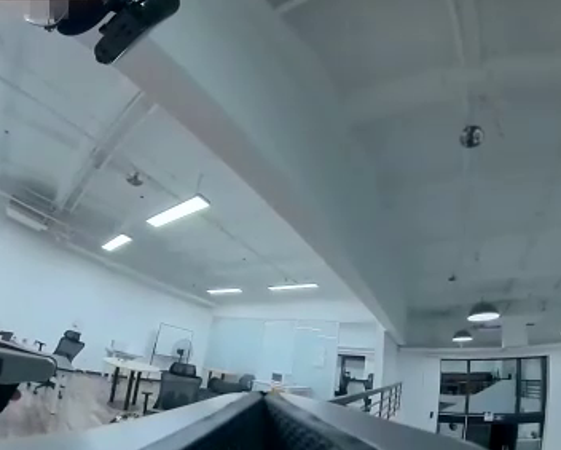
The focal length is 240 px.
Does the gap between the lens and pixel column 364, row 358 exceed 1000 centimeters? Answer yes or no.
no
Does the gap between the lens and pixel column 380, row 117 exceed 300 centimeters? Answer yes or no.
no
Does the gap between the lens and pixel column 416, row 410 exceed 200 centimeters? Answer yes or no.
yes
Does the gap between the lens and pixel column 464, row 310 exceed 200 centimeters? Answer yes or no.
yes
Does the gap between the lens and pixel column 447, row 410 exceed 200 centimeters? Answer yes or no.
yes
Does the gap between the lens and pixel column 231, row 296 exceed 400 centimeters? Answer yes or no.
yes
